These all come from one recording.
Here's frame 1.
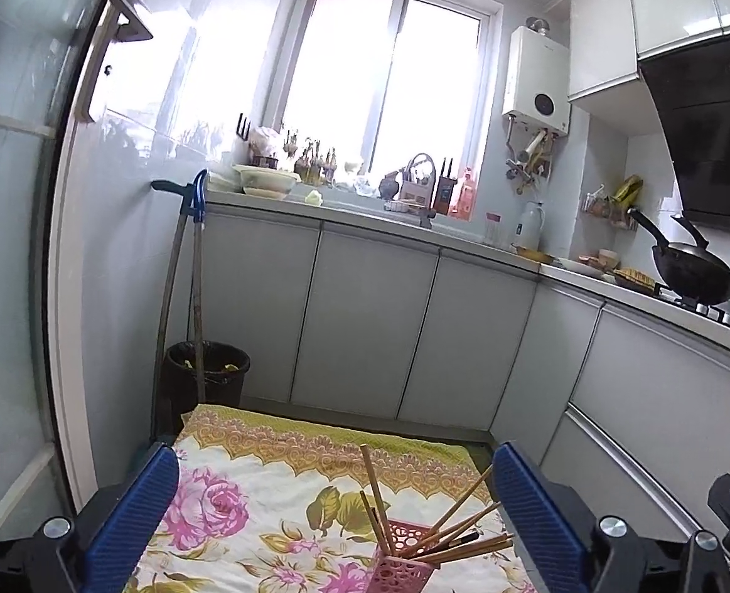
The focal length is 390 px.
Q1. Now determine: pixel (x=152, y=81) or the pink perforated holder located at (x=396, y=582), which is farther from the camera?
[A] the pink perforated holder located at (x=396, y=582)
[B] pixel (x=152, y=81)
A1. B

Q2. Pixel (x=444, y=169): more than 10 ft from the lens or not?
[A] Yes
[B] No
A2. B

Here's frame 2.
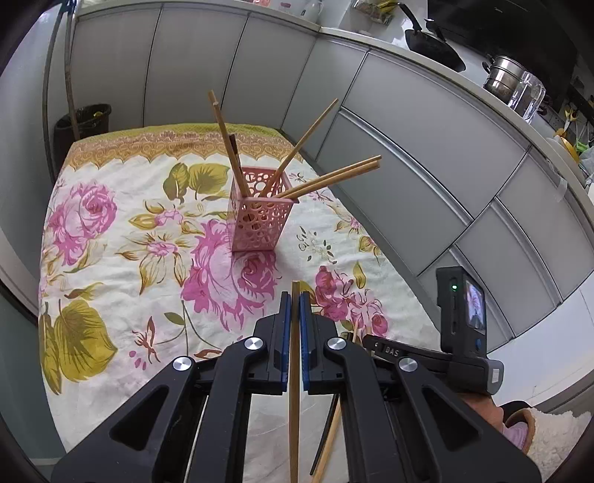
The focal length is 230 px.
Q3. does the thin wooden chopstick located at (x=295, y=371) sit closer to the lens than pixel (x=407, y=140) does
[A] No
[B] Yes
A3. B

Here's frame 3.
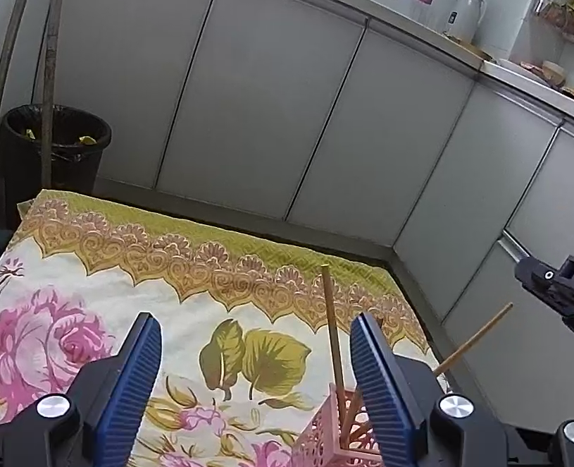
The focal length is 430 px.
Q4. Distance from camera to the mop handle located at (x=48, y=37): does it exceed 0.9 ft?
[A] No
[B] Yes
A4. B

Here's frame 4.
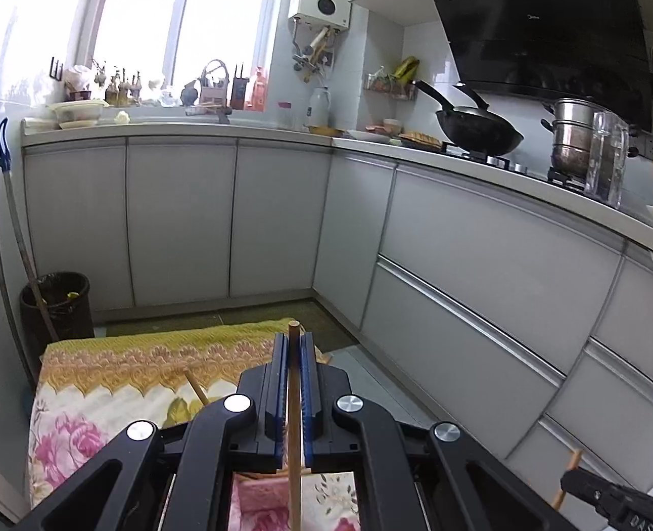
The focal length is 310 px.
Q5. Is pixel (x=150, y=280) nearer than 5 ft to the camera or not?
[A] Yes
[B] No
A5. A

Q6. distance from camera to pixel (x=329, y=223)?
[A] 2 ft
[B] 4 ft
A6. B

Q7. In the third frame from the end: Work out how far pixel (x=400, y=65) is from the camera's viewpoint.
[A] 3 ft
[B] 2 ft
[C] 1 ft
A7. B

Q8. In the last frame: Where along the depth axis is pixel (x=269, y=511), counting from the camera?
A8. 1 ft

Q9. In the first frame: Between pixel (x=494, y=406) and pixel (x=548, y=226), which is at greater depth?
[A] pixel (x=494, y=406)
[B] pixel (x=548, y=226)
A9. B

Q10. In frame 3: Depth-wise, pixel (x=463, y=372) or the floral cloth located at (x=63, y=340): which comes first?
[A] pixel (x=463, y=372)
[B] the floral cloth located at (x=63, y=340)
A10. B

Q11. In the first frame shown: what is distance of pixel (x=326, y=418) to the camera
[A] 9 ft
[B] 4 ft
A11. B

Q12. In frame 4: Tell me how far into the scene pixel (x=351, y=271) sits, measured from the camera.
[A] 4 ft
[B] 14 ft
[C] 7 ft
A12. A

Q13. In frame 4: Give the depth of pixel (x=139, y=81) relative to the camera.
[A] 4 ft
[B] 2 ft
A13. A

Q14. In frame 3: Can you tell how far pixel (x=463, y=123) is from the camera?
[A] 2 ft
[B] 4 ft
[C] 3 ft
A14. B

